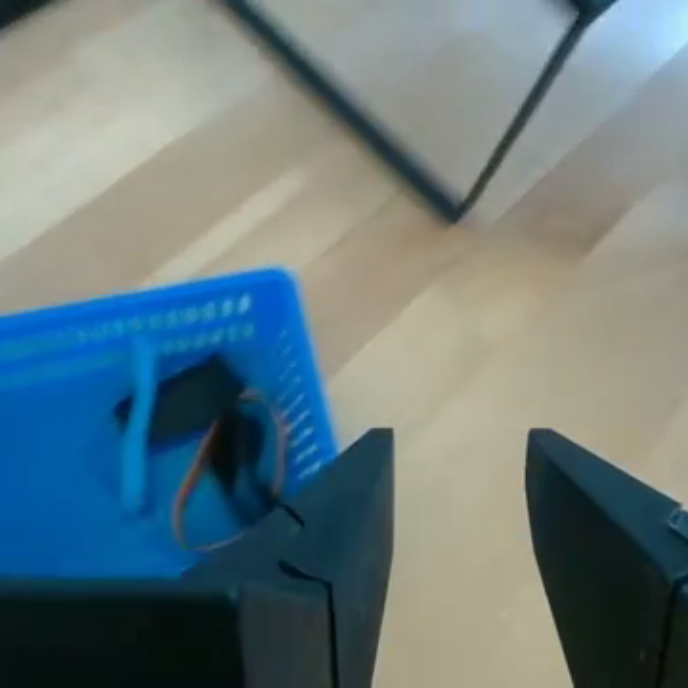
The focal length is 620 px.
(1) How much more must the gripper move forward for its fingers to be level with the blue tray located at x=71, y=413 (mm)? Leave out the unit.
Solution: 143
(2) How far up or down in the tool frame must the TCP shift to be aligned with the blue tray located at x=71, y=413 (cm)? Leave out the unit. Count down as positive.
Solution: 6.1
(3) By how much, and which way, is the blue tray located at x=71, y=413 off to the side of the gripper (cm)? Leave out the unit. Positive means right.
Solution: -15.3
